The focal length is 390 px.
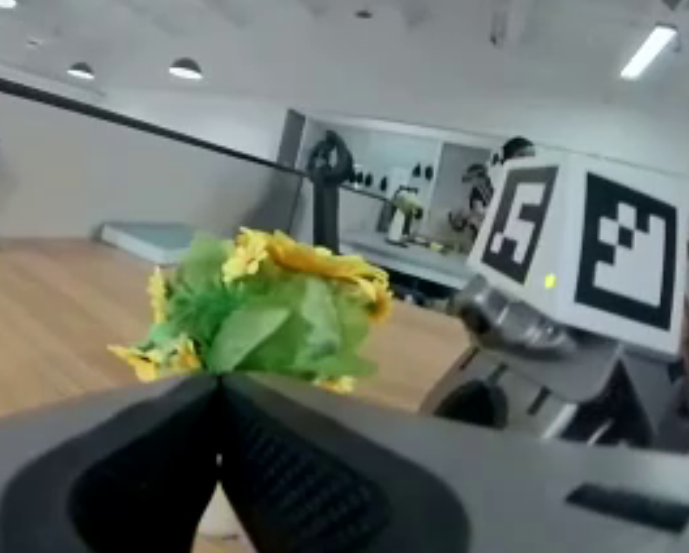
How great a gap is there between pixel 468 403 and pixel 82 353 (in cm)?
30.0

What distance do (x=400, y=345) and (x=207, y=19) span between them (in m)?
6.019

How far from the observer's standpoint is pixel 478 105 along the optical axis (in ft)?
15.625

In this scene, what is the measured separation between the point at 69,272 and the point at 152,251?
185 millimetres

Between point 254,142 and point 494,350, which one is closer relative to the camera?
point 494,350

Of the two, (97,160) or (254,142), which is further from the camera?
(254,142)

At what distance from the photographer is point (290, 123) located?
5.669 meters

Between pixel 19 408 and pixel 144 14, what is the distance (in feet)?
20.211

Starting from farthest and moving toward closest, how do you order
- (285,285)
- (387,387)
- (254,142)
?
1. (254,142)
2. (387,387)
3. (285,285)

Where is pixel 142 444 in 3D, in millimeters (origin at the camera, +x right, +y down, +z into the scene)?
(-39, 37, 75)

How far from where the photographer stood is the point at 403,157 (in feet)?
19.783

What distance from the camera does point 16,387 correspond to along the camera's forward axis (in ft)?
0.728

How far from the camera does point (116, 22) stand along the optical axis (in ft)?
14.389

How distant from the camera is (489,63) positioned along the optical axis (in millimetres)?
4597

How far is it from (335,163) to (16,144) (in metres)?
0.967

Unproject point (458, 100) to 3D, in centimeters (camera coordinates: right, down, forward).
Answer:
(153.7, -213.6, 481.2)

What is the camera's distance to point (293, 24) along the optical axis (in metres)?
4.843

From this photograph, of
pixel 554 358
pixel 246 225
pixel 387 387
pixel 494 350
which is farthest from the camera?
pixel 246 225

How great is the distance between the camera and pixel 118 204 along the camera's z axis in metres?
0.681

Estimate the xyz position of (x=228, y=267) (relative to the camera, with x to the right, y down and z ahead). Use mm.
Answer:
(-64, -4, 216)

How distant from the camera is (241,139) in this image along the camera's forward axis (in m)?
5.590

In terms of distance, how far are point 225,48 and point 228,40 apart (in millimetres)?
129

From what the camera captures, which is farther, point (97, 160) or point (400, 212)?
point (400, 212)
